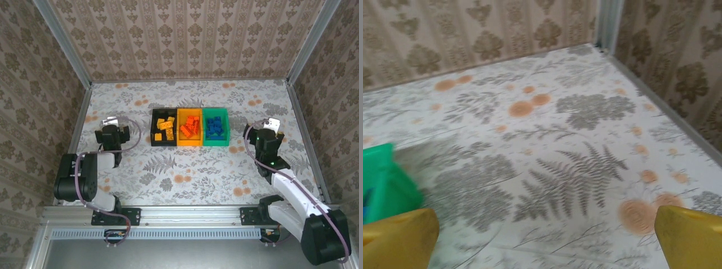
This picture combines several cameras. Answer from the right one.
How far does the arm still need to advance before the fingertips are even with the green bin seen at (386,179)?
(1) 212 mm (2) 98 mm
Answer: (2) 98 mm
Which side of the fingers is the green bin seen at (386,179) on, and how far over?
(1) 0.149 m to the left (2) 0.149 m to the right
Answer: (1) 0.149 m to the left
